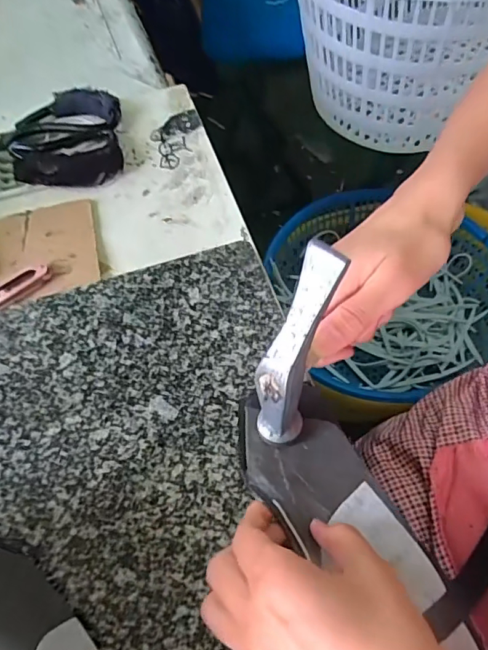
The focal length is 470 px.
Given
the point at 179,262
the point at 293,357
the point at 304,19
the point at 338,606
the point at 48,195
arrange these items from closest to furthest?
the point at 338,606
the point at 293,357
the point at 179,262
the point at 48,195
the point at 304,19

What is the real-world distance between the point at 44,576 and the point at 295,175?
145.3 cm

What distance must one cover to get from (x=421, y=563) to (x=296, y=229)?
2.793ft

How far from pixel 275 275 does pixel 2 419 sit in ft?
2.332

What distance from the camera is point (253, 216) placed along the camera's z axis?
1.470 meters

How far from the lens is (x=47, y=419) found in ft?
1.102

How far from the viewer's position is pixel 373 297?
0.258m

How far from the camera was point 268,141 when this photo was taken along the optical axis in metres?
1.536

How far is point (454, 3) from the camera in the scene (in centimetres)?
57.1

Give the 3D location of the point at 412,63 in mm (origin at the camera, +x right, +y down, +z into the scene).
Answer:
(246, -378, 673)

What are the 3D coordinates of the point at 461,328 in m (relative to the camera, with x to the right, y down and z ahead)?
(0.477, 0.007, 0.986)

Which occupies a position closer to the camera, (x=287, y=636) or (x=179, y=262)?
(x=287, y=636)

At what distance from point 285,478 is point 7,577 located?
16.2 centimetres

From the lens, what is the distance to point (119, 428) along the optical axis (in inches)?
12.94

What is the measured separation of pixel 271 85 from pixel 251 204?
0.421 m

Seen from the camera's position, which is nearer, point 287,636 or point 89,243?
point 287,636

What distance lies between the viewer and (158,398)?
1.105ft

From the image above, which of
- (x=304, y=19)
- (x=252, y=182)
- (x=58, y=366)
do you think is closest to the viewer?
(x=58, y=366)

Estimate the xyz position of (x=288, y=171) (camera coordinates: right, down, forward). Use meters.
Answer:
(0.150, -0.500, 1.544)

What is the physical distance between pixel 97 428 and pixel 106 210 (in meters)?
0.217

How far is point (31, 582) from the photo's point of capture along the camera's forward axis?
0.896 feet

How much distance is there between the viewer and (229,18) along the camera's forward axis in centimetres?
125.2

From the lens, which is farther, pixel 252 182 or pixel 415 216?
pixel 252 182
